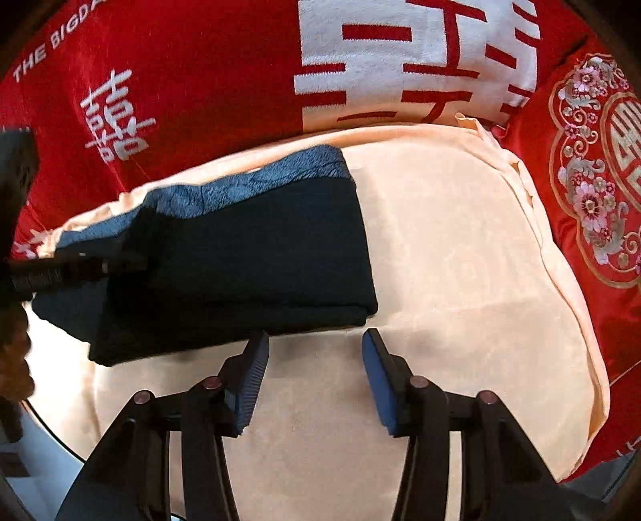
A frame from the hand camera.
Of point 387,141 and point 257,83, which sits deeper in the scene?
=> Point 387,141.
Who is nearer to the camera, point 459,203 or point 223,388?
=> Point 223,388.
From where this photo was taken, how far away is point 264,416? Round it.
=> 7 in.
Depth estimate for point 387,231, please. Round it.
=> 9 in.
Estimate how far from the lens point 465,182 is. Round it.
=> 9 in.
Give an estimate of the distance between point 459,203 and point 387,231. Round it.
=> 4 in.
